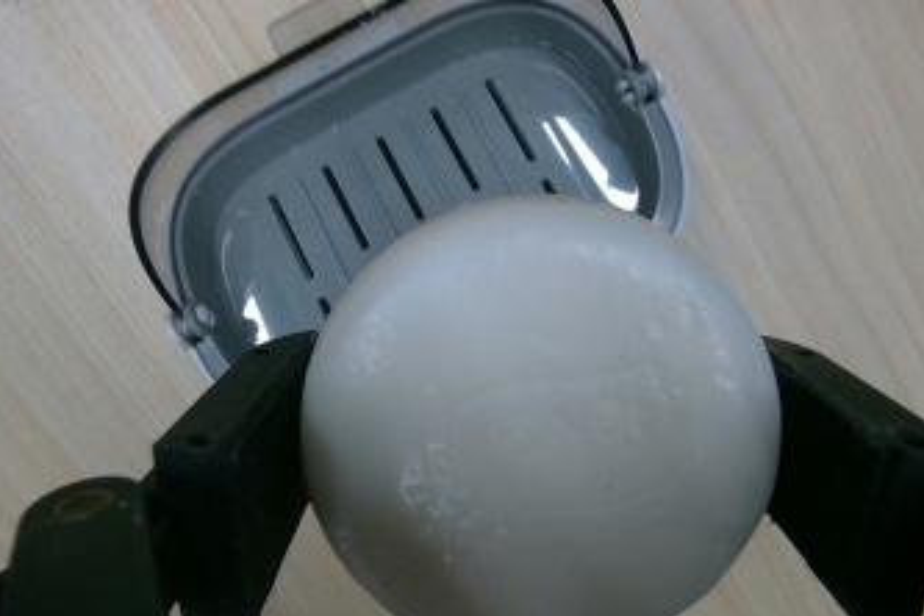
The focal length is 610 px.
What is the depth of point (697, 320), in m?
0.073
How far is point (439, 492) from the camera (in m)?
0.075
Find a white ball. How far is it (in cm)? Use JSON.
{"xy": [542, 409], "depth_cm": 7.3}
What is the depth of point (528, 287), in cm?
7.2
